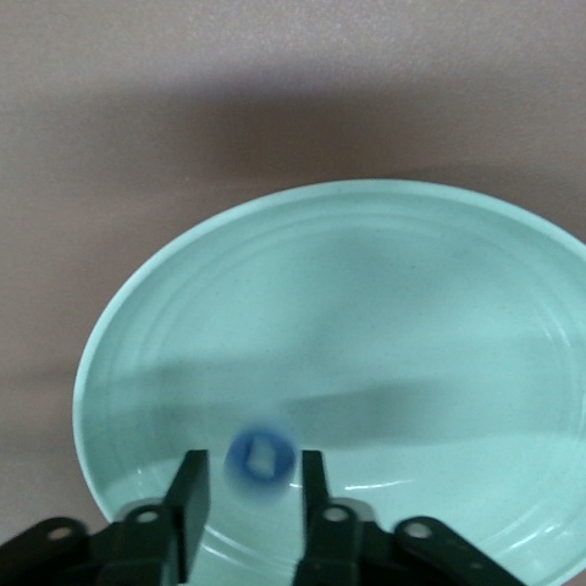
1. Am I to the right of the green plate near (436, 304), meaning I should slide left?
No
